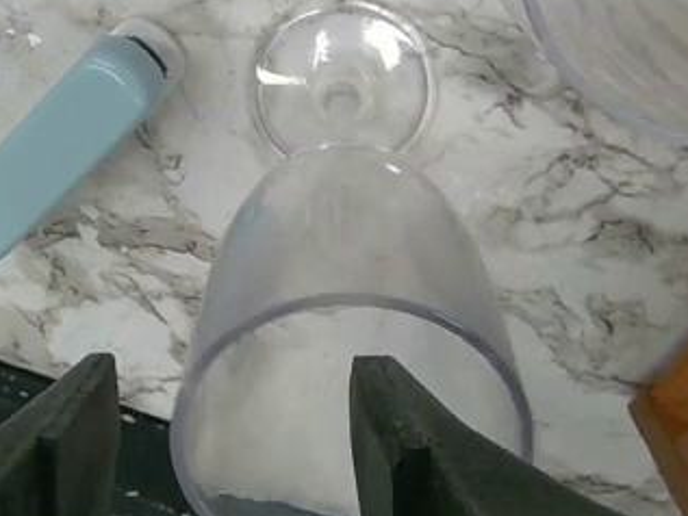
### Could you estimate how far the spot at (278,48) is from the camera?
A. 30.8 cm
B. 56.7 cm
A. 30.8 cm

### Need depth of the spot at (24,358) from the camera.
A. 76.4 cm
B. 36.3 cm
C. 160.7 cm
B. 36.3 cm

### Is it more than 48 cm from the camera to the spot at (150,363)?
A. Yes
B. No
B. No

